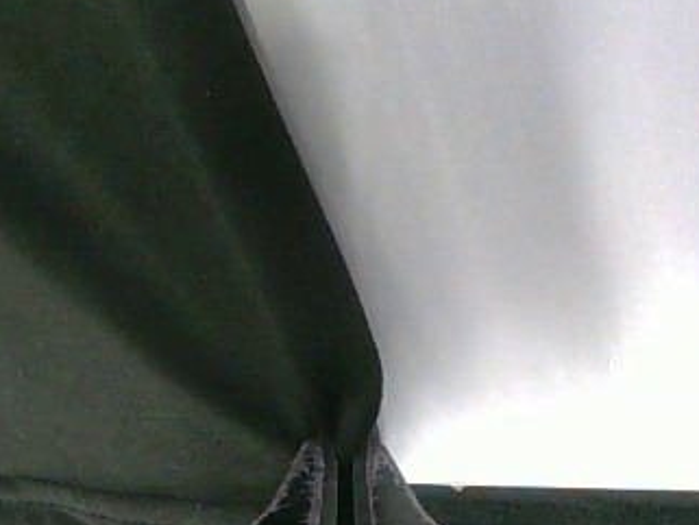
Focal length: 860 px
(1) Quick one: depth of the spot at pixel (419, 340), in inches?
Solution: 5.3
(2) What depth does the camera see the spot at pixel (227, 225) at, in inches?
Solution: 5.3
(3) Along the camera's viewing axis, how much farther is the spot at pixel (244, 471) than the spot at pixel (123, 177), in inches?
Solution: 0.9
